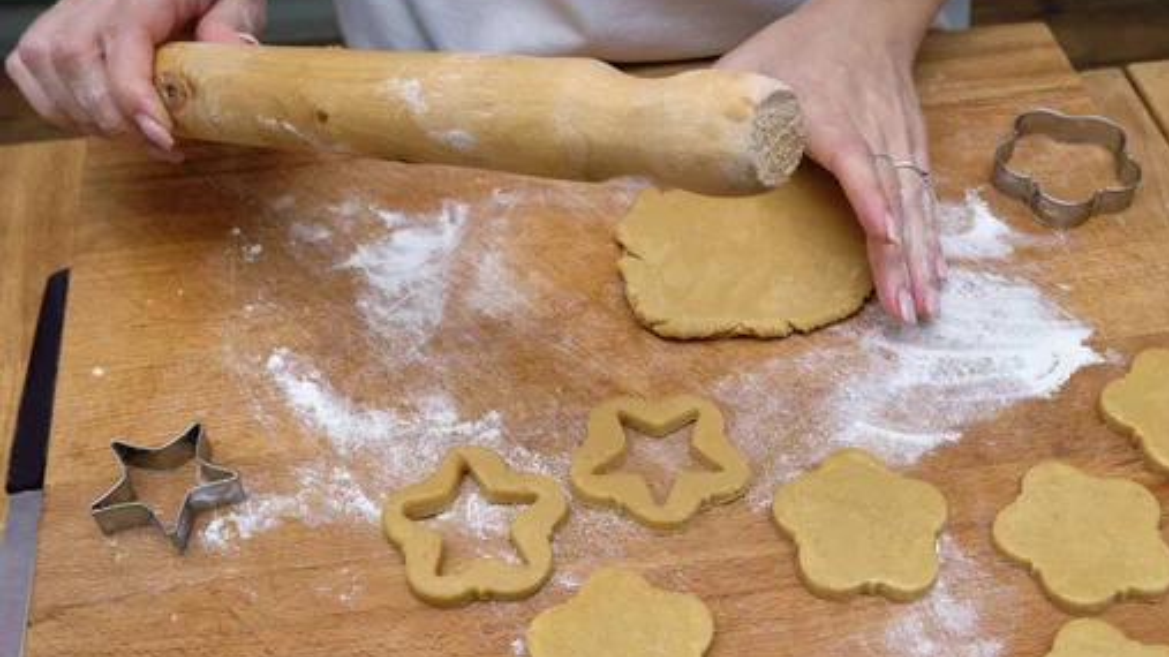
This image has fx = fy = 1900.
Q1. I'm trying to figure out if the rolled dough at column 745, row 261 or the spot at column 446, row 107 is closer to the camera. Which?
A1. The spot at column 446, row 107.

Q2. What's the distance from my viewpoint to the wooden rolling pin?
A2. 767 mm.

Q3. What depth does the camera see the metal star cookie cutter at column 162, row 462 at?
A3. 854 mm.

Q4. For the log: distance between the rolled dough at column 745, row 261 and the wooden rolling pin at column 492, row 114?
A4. 197 mm.

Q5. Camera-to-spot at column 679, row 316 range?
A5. 901 mm.

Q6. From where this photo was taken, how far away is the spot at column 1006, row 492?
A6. 843 mm.

